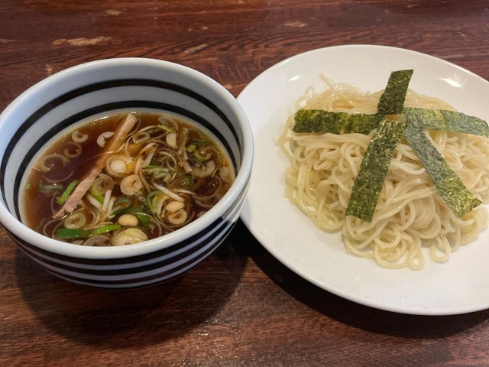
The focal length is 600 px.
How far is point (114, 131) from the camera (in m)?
0.354
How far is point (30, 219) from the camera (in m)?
0.315
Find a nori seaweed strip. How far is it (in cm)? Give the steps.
Position in the image: (374, 169)
Edge pixels: (356, 216), (395, 119)
Apparent size = √((395 - 356)² + (216 - 119)²) = 105 px
True size ≈ 6.8 cm
Distance = focal length × true size / apparent size = 600 × 6.8 / 105 = 38.9 cm
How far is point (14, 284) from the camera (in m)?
0.342
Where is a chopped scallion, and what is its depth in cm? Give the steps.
Position in the image: (71, 233)
Edge pixels: (56, 233), (89, 233)
Apparent size = 89 - 56 = 33 px
True size ≈ 1.8 cm
Distance = focal length × true size / apparent size = 600 × 1.8 / 33 = 32.7 cm
